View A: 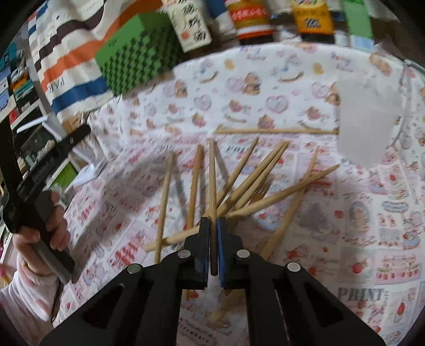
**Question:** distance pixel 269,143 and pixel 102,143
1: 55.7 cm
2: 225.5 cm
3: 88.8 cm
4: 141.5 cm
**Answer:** 1

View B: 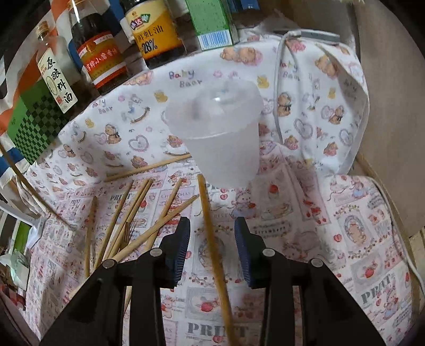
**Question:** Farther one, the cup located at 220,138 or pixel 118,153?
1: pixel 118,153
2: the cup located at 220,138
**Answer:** 1

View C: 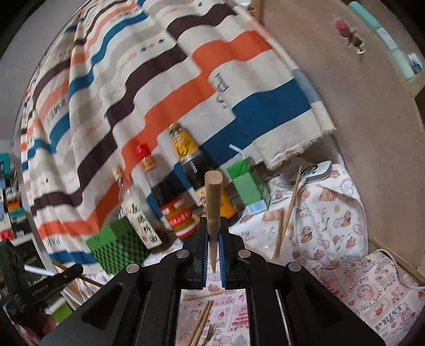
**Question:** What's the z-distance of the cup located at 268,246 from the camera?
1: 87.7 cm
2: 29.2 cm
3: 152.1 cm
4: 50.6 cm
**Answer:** 2

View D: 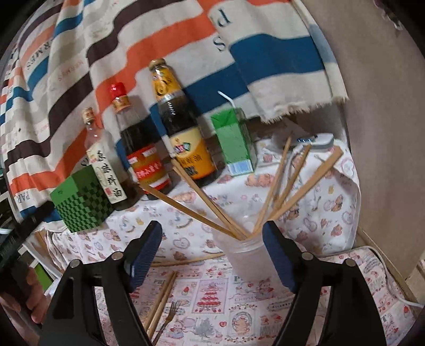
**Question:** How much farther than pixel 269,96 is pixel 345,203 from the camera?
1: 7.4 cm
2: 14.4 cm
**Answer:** 1

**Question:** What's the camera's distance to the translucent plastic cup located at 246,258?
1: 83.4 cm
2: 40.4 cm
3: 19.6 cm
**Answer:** 3

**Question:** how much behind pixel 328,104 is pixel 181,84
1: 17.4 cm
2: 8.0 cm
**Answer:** 2

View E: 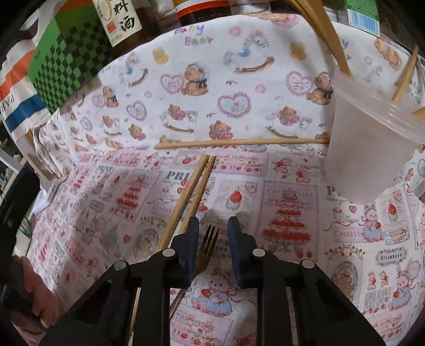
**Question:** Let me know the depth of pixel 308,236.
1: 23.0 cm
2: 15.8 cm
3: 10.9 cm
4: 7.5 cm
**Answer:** 3

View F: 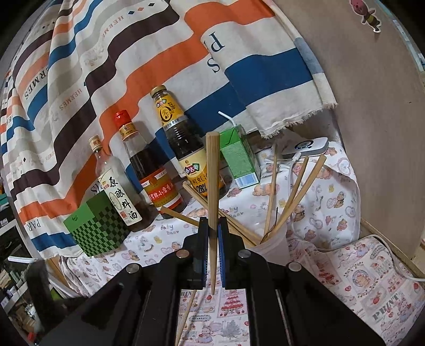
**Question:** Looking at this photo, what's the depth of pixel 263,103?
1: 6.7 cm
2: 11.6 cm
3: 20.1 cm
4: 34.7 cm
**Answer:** 3

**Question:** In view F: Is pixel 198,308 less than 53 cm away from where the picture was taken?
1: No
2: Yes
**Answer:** 2

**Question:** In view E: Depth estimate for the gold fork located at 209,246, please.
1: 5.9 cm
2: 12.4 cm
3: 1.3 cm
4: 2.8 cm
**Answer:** 2

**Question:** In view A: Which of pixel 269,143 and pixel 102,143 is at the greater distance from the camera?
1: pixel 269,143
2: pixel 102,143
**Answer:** 2

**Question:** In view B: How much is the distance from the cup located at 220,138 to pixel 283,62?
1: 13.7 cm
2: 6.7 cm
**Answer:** 1

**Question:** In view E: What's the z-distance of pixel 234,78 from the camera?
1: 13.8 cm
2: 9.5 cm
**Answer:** 1

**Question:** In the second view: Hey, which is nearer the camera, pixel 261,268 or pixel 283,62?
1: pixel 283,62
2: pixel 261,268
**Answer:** 2

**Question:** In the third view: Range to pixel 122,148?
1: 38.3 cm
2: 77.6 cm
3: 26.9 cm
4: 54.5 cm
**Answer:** 1

